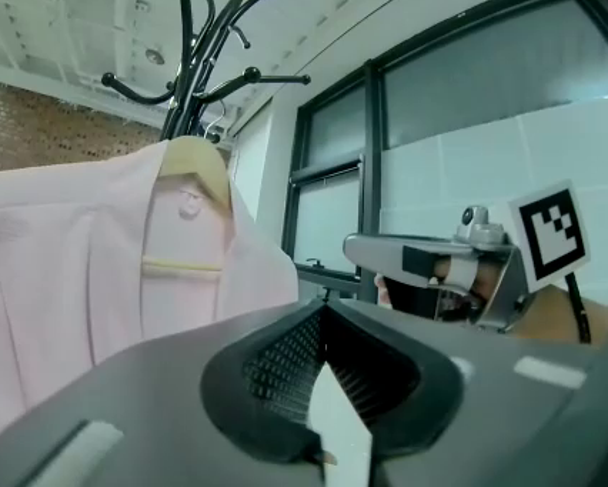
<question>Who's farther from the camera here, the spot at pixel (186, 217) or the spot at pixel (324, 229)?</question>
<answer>the spot at pixel (324, 229)</answer>
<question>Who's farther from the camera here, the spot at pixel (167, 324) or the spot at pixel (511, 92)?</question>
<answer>the spot at pixel (511, 92)</answer>
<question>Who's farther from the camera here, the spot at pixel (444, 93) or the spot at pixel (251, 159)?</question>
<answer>the spot at pixel (251, 159)</answer>
